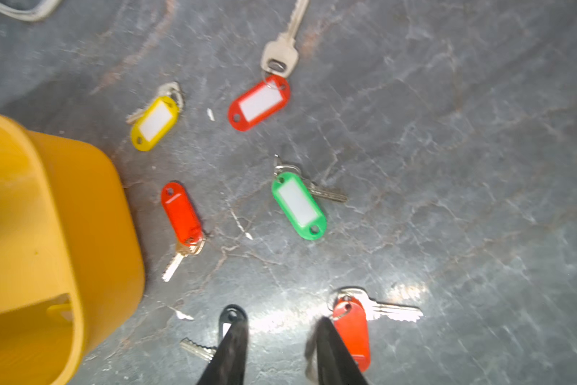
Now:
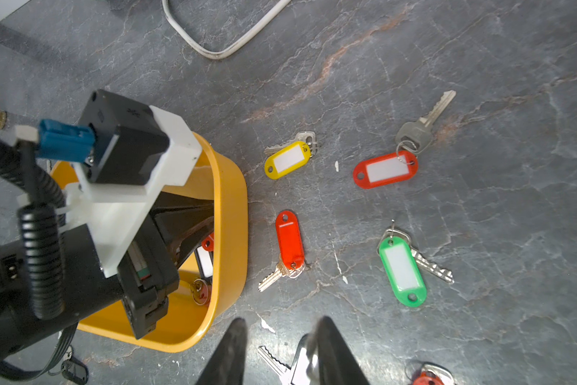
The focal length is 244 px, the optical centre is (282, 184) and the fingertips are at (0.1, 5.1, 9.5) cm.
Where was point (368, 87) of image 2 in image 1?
[221, 12]
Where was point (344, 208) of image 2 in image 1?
[229, 159]
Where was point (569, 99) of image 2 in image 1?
out of view
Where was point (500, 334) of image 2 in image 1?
[396, 235]
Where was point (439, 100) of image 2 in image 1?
[294, 8]
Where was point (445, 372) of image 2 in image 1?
[358, 290]
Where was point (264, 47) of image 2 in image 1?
out of view
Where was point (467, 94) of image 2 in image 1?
out of view
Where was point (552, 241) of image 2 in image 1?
[422, 128]
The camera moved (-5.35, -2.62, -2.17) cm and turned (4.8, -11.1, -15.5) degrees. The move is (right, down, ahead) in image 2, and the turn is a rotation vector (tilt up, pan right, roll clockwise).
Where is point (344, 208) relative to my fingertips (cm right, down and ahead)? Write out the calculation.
In image 1: (229, 159)
Lens distortion: small
Corrected for the turn = (229, 159) rotated by (-4.8, 11.1, 15.5) degrees = (282, 173)
Disparity in x = 282 - 344 = -62 px
Pixels from centre = 282 - 282 = 0 px
Depth = (focal length · move right - pixels from centre · move ahead) / disparity = (244 · (-5.35) - 0 · (-2.17)) / (-62) = (-1305.4 - 0) / (-62) = -1305.4 / (-62) = 21.1 cm
Right of the camera ≈ 5.3 cm
Down from the camera ≈ 1.9 cm
From the fingertips = (right, down, depth) - fingertips = (5.3, 1.9, 21.1) - (0.1, 5.1, 9.5) = (5.2, -3.2, 11.6) cm
Between the fingers? no
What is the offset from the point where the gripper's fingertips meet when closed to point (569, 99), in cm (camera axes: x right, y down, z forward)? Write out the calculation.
In image 1: out of view, so can't triangulate
Depth by eye ≈ 16.0 cm
Right of the camera ≈ 19.0 cm
Down from the camera ≈ -5.2 cm
From the fingertips = (right, down, depth) - fingertips = (19.0, -5.2, 16.0) - (0.1, 5.1, 9.5) = (18.9, -10.3, 6.5) cm
Between the fingers? no
